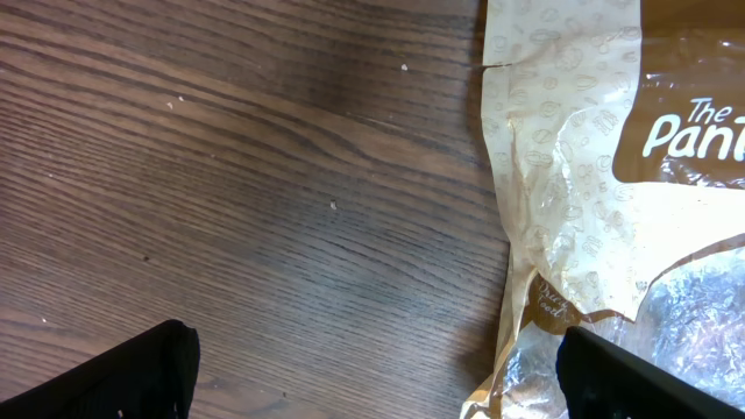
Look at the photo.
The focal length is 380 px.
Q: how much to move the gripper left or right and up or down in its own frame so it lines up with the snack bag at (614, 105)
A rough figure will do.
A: Move 7cm right and 5cm up.
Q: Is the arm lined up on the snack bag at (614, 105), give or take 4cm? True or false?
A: false
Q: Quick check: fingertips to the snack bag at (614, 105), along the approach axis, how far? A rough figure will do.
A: 4cm or so.
